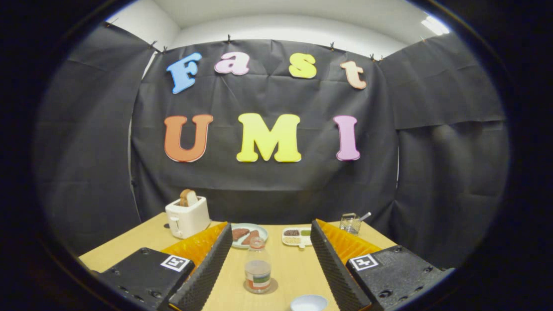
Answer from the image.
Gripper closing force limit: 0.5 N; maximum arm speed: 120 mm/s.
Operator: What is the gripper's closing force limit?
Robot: The gripper's closing force limit is 0.5 N.
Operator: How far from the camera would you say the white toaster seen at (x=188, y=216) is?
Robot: 501 mm.
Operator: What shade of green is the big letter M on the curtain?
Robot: It isn't green; the M is yellow.
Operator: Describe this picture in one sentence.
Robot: A fisheye view shows a two-fingered gripper over a wooden table with a white toaster, dishes and a clear glass container, in front of black curtains with colourful letters spelling "Fast UMI".
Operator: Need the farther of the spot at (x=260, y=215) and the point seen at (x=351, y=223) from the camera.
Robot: The spot at (x=260, y=215).
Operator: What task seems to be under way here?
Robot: The gripper seems to be about to handle food or tableware on the table.
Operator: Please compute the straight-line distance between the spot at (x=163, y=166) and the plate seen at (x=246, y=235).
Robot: 636 mm.
